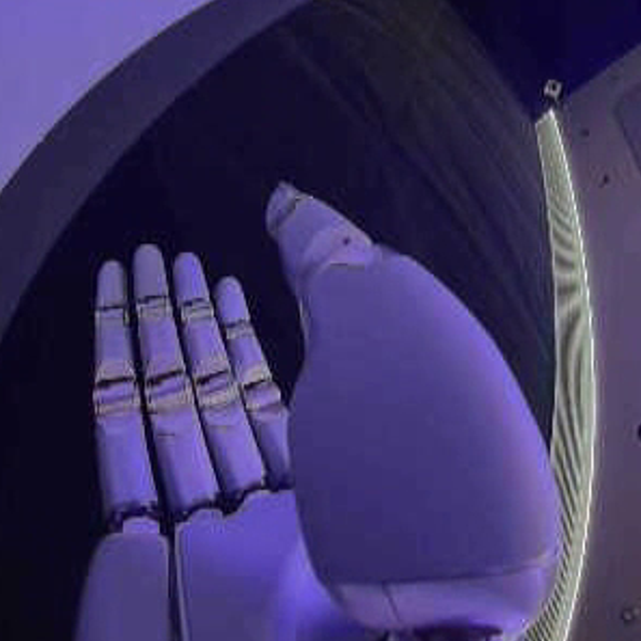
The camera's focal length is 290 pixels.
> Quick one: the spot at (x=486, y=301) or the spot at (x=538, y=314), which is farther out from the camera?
The spot at (x=538, y=314) is farther.
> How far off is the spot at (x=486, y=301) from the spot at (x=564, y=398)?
Around 0.91 m.
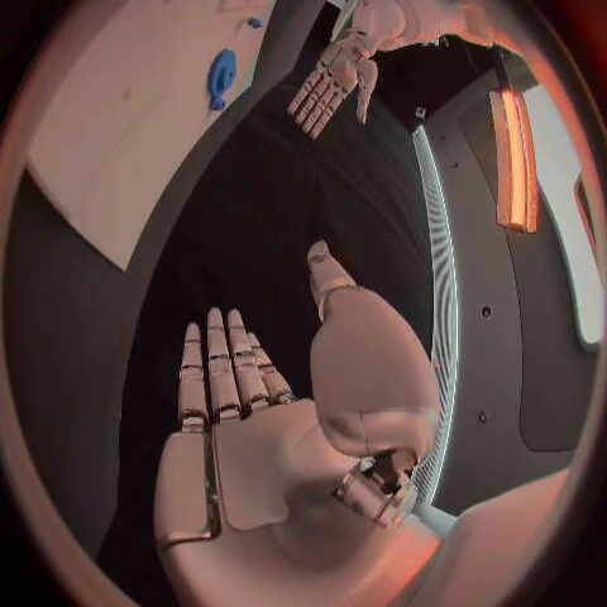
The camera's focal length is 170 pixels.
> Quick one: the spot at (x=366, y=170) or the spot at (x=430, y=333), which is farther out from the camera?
The spot at (x=430, y=333) is farther.
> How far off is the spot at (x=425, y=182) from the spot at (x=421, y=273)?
Around 1.22 m.
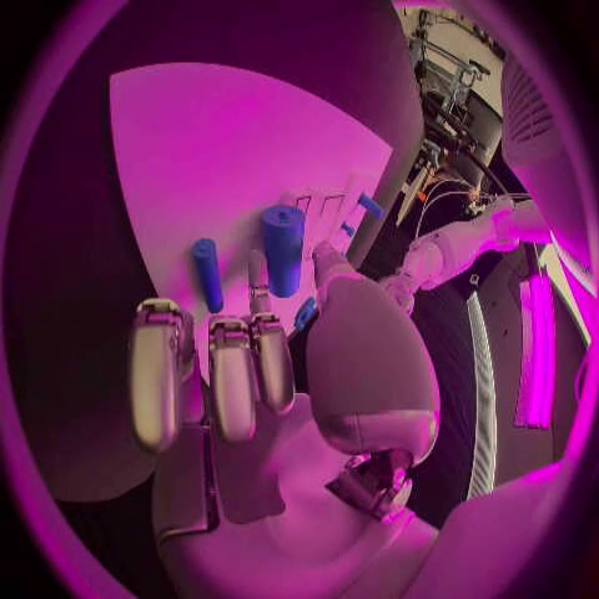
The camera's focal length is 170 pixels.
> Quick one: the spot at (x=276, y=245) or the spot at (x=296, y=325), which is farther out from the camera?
The spot at (x=296, y=325) is farther.
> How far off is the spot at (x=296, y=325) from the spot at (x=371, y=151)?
Around 0.32 m.
